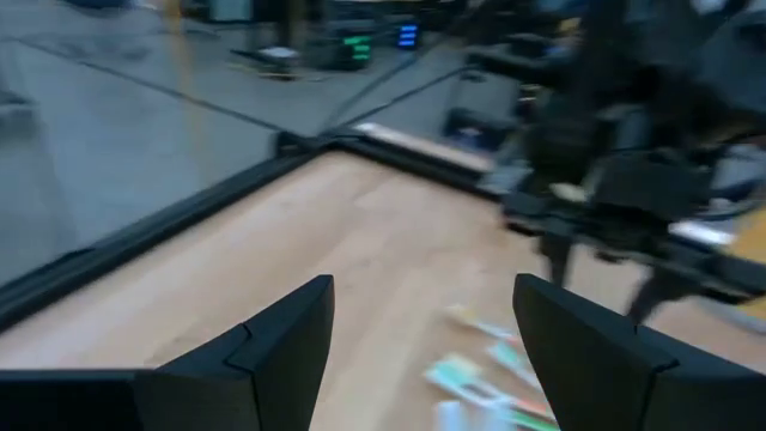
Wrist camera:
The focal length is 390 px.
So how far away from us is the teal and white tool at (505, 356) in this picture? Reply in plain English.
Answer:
Around 14.4 inches.
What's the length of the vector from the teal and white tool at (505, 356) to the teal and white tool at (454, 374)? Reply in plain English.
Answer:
Around 2.4 inches, point to point.
